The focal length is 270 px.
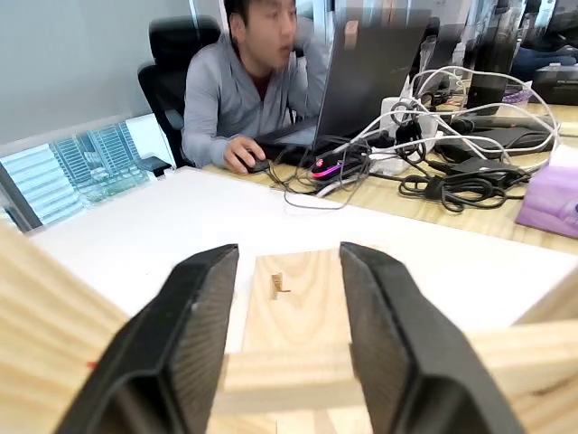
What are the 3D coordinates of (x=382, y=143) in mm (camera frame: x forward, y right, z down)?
(535, 183, -174)

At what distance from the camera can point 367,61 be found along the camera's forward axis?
0.534 m

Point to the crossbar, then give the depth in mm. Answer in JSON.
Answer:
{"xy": [289, 372], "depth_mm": 80}

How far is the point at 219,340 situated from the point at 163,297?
2.5 centimetres

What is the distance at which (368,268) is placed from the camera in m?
0.075

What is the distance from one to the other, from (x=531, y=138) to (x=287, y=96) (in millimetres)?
705

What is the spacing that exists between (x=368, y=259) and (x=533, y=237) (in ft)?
1.199

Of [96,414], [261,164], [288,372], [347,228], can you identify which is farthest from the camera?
[261,164]

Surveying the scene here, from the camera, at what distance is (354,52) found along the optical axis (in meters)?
0.494

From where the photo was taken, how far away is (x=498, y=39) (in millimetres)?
711

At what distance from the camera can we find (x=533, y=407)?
0.324ft

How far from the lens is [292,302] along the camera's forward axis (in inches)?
10.08

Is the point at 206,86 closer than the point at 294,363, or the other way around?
the point at 294,363

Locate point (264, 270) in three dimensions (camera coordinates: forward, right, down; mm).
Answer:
(298, -27, 42)

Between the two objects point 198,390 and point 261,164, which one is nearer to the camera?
point 198,390

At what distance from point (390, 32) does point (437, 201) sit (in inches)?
14.31

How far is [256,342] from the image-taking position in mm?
229

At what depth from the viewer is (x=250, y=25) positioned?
0.743 meters
